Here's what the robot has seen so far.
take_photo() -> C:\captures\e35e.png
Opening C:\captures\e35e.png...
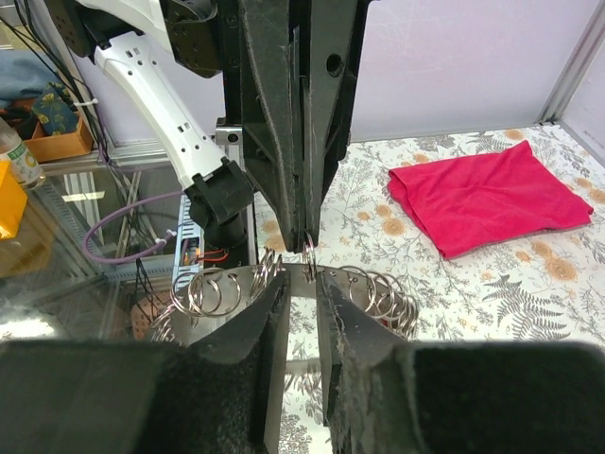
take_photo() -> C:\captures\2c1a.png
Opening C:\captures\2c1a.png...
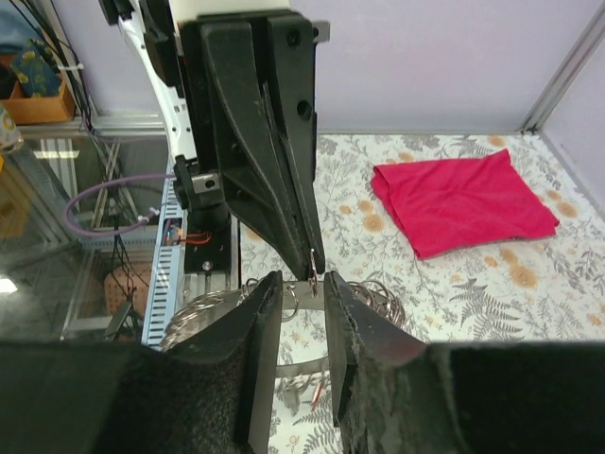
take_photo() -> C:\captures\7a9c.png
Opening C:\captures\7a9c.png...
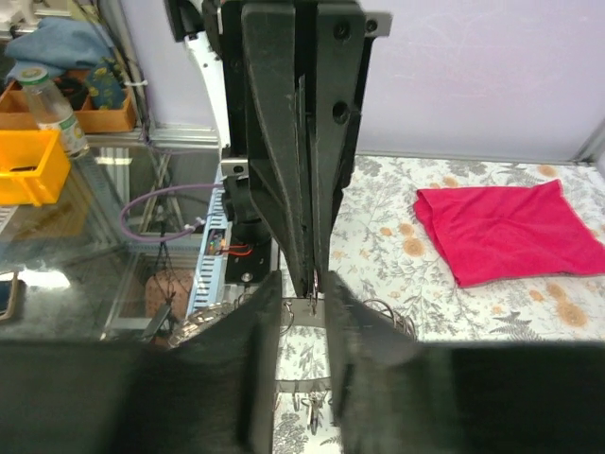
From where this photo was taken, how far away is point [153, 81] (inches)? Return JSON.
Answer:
{"answer_in": 29.3}
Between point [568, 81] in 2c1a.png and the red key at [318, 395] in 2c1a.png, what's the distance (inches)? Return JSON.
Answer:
{"answer_in": 33.6}
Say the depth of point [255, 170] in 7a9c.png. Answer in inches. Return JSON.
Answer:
{"answer_in": 7.7}
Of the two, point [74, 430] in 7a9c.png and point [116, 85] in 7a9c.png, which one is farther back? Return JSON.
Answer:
{"answer": "point [116, 85] in 7a9c.png"}
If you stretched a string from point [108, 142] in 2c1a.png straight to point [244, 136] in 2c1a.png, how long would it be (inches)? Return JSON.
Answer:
{"answer_in": 26.4}
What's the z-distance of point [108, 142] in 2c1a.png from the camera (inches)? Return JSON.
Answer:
{"answer_in": 28.4}
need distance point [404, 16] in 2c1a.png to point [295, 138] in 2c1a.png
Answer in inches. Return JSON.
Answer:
{"answer_in": 25.3}
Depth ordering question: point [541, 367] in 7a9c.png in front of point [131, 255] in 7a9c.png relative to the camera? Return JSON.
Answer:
{"answer": true}
